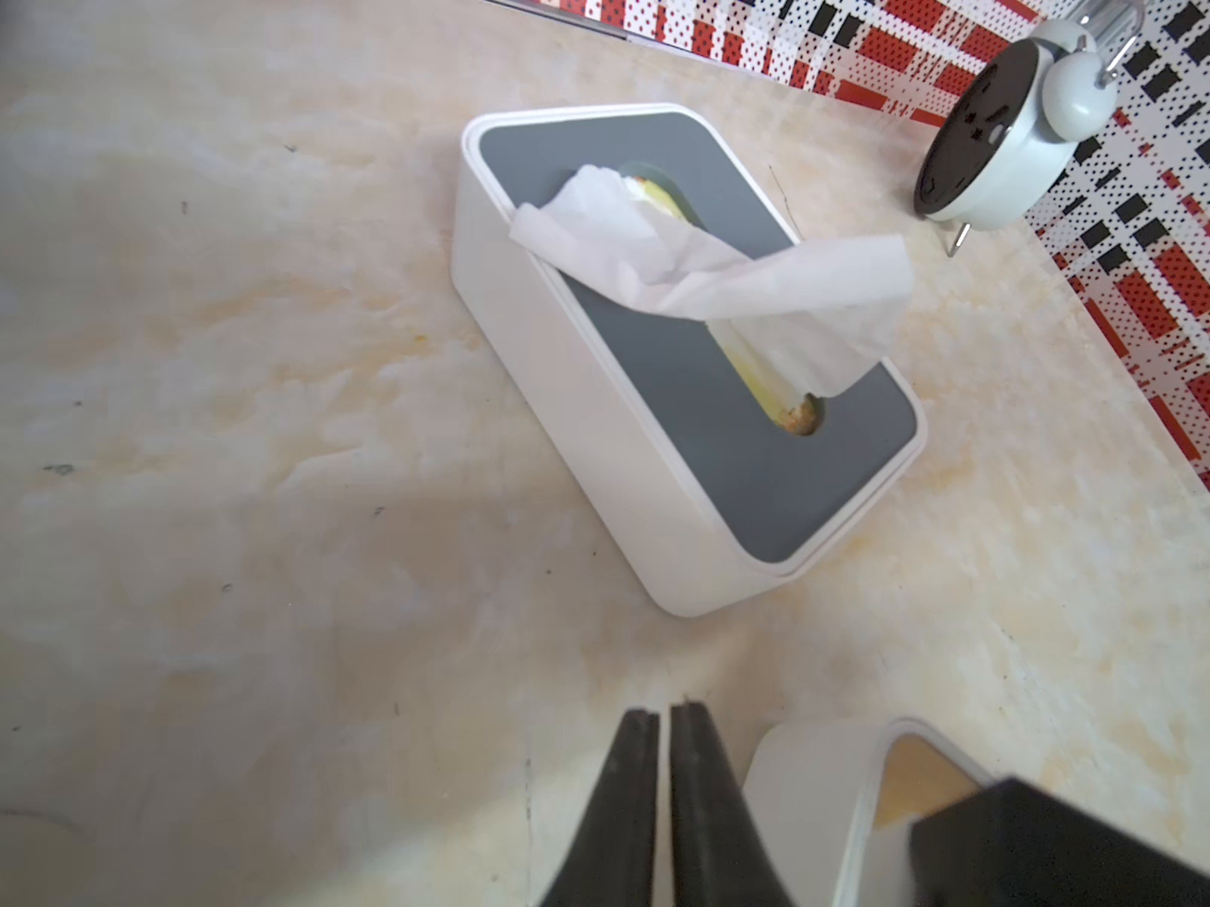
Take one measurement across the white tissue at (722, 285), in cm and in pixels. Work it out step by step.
Real span: about 11.7 cm
Edge pixels: (510, 236), (895, 325)
Apparent span = sqrt((895 - 510)^2 + (325 - 236)^2) = 395 px
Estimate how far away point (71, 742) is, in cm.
11.9
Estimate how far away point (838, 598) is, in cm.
23.2
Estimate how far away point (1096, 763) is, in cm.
25.8
